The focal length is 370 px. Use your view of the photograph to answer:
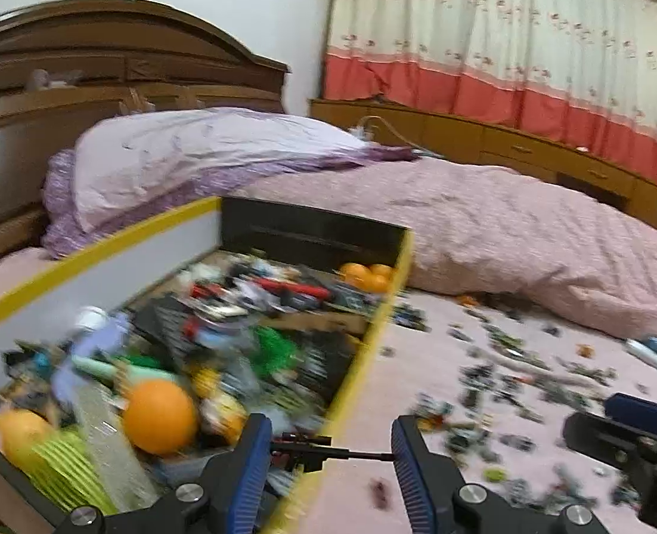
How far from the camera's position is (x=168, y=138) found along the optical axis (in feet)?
2.052

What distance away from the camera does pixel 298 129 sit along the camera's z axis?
75.2cm

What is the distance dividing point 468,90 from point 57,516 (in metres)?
2.780

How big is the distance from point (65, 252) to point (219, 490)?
2.020 feet

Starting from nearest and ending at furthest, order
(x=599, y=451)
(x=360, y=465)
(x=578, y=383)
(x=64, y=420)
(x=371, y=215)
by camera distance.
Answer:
(x=599, y=451), (x=64, y=420), (x=360, y=465), (x=578, y=383), (x=371, y=215)

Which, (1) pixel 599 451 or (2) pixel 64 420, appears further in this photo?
(2) pixel 64 420

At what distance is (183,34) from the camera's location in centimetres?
107.2

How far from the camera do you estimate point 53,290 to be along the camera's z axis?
11.82 inches

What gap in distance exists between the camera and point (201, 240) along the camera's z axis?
1.815 feet

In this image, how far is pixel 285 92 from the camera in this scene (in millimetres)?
2017

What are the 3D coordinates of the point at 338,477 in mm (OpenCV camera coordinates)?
(7, 146, 226)

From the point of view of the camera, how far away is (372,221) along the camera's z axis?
517 mm

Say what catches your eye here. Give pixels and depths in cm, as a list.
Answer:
- orange ball [160, 416]: 15.2 cm
- toy box [337, 415]: 17.1 cm
- small black toy rifle [313, 451]: 11.0 cm

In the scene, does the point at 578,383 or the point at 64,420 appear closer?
the point at 64,420

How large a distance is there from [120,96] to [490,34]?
7.900 ft

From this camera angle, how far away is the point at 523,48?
201.0 cm

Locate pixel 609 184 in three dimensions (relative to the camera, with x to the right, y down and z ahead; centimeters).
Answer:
(185.0, -64.2, 187.4)

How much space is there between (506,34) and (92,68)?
252.8 cm
